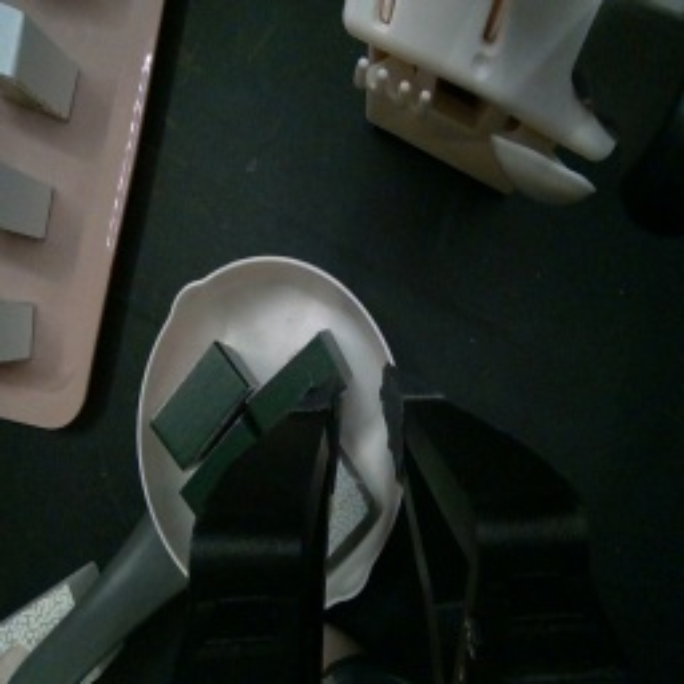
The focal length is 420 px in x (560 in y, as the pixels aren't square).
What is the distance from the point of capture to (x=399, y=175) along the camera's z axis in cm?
20.9

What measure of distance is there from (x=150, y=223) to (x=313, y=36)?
11.0cm

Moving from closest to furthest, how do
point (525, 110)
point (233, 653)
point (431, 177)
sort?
1. point (233, 653)
2. point (525, 110)
3. point (431, 177)

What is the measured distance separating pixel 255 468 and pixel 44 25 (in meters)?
0.23

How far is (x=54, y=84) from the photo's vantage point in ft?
0.65

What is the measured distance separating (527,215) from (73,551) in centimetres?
26.7

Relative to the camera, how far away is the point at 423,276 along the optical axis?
20.8 cm

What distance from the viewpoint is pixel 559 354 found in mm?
203

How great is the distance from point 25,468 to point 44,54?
15.6 centimetres

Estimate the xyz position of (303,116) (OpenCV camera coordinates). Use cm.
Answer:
(-1.9, -8.6, 21.2)

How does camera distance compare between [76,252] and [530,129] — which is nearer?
[530,129]

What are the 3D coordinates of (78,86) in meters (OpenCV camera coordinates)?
(-0.135, -0.099, 0.213)

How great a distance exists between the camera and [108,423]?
0.717ft

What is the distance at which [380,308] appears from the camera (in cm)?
21.0

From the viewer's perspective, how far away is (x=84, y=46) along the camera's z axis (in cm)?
21.3

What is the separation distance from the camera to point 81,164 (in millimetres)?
213

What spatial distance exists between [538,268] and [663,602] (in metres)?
0.13

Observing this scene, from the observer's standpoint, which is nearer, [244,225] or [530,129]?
[530,129]

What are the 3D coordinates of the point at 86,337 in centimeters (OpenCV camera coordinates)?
(-12.6, -0.2, 20.6)

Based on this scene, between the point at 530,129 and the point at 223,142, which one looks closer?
the point at 530,129

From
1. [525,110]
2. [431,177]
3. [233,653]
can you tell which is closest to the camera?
[233,653]

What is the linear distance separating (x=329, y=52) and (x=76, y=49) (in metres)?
0.13

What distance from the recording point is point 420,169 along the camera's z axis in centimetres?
20.7
